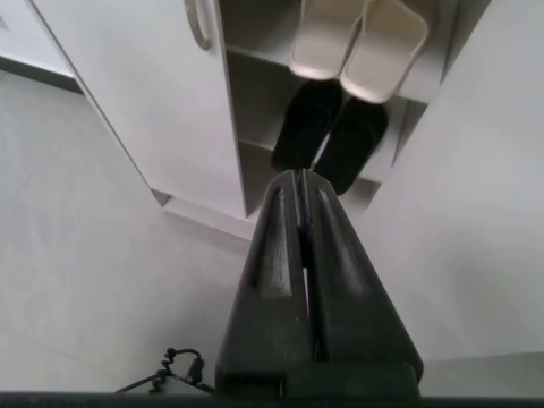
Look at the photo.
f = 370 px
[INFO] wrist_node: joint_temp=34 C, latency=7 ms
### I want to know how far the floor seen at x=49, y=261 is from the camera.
I'd estimate 39.8 inches.

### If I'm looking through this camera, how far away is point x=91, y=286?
Approximately 38.7 inches.

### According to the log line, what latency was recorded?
The recorded latency was 7 ms.

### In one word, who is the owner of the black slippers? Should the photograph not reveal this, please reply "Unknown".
Unknown

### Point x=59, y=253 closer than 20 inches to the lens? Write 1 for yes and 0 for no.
0

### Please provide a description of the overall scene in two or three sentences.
The photograph looks down at an open white cabinet with shelves holding a pair of cream slippers and a pair of black slippers. A dark gripper extends into the view from the bottom, and a coiled black cable is visible near the lower edge. The floor is pale grey.

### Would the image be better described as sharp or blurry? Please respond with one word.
Blurry

